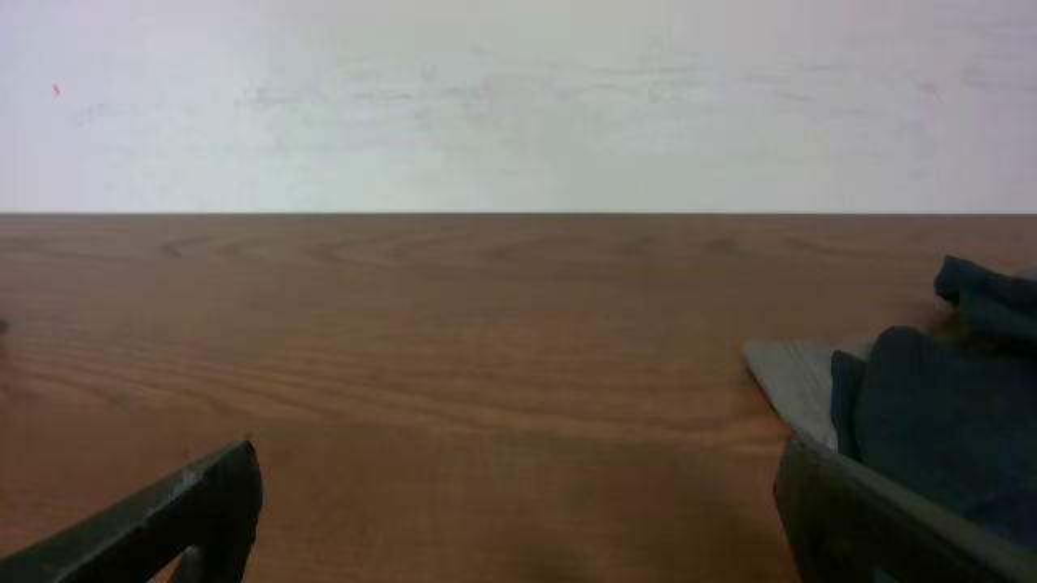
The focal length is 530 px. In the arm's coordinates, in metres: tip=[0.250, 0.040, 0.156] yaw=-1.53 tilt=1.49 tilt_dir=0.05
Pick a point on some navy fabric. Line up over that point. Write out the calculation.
Navy fabric: at (934, 404)
Going straight down, the gripper lands: below the image
Offset right in the image ≈ 0.231 m
Offset up in the image ≈ 0.168 m
Image right, in the arm's axes = (cos(yaw), sin(yaw)) = (cos(-1.53), sin(-1.53)) = (0.041, -0.999)
Image up, in the arm's axes = (-sin(yaw), cos(yaw)) = (0.999, 0.041)
Move = offset right · image right + offset up · image up = 0.231 · (0.041, -0.999) + 0.168 · (0.999, 0.041) = (0.177, -0.224) m
Target = tip + move = (0.250, 0.040) + (0.177, -0.224) = (0.427, -0.184) m
Length of the move = √(0.177² + (-0.224)²) = 0.285 m
Already lined up (within 0.02 m)? 0.285 ≥ 0.02, so no
